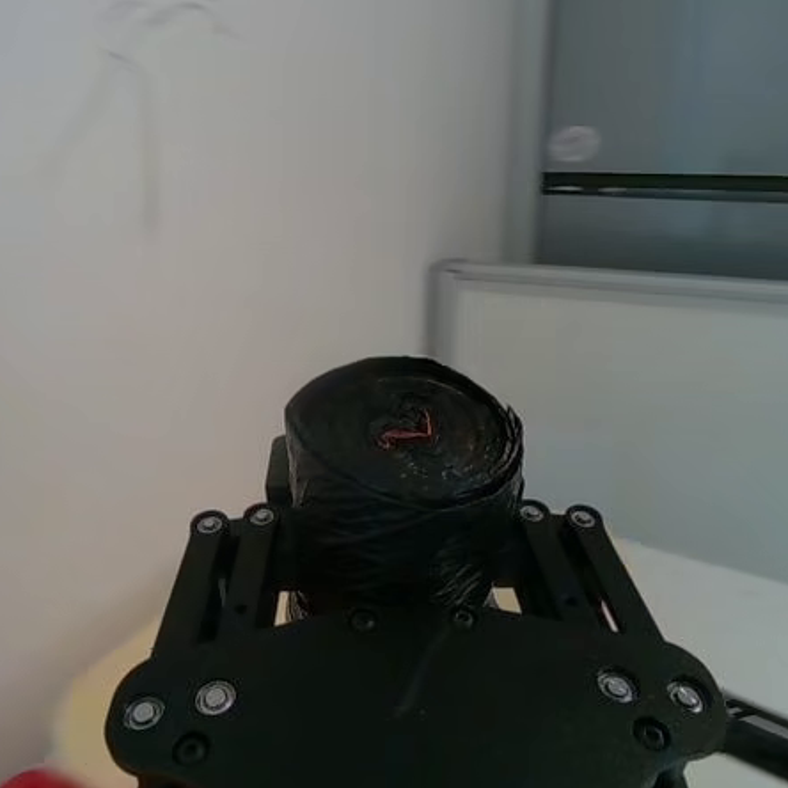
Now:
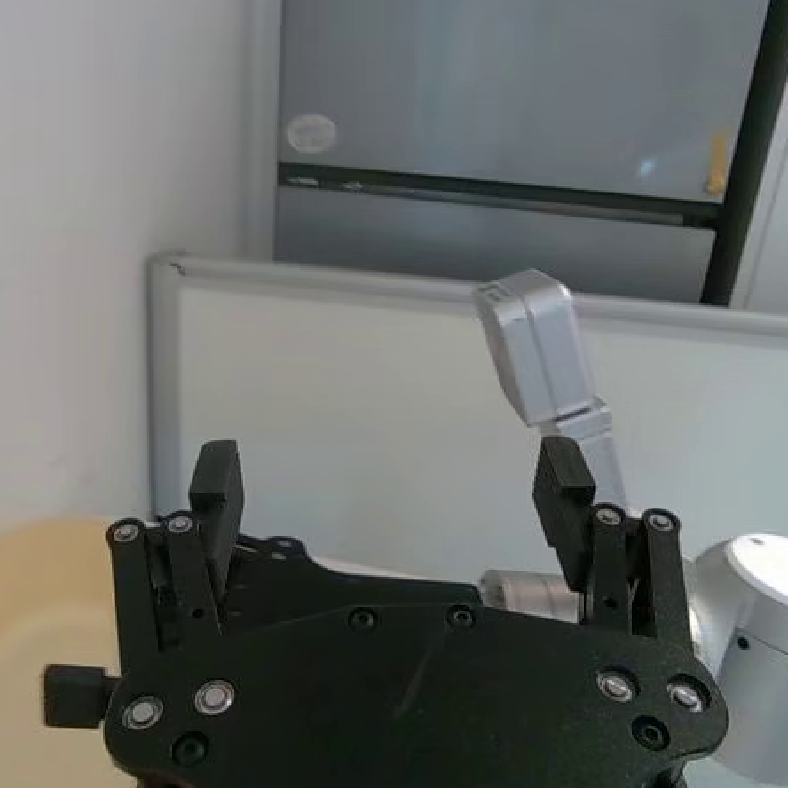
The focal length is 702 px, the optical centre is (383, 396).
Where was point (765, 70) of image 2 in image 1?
out of view
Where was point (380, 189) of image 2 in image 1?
[640, 190]
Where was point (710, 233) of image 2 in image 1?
out of view
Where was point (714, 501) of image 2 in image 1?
out of view
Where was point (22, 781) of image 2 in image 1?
hidden
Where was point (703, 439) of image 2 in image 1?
out of view
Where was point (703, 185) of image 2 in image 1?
out of view
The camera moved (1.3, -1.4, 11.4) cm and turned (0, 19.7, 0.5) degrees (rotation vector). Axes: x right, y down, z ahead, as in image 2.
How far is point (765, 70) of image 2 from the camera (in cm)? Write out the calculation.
Match in image 1: out of view, so can't triangulate
Depth by eye ≈ 89.4 cm
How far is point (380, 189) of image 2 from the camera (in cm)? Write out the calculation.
Match in image 1: (640, 190)
Lens distortion: small
Without the rotation = (640, 190) rotated by (0, -19.7, -0.5) degrees = (386, 201)
Shift in y = 201 − 189 = 12 px
Pixels from centre = 201 − 396 = -195 px
Depth = (focal length × move down − pixels from centre × move ahead) / shift = (702 × (-1.4) − (-195) × 11.4) / 12 = (-982.8 − (-2223)) / 12 = 1240.2 / 12 = 103.4 cm
